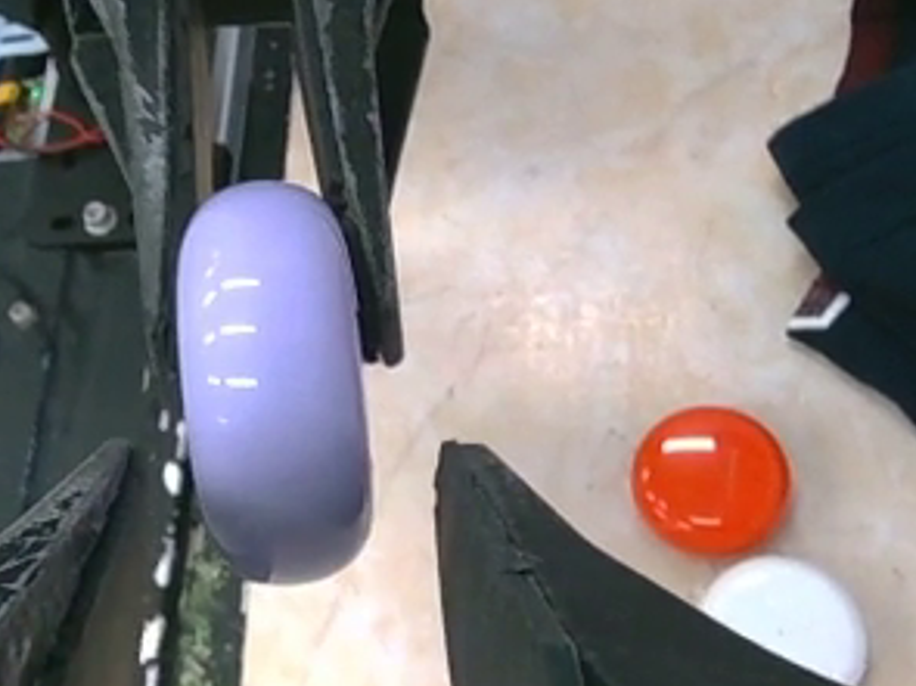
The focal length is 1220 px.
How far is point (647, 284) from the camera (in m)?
0.438
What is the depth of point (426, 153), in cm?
48.8
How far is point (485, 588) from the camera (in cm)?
10.4
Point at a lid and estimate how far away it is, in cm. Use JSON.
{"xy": [709, 476], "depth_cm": 38.3}
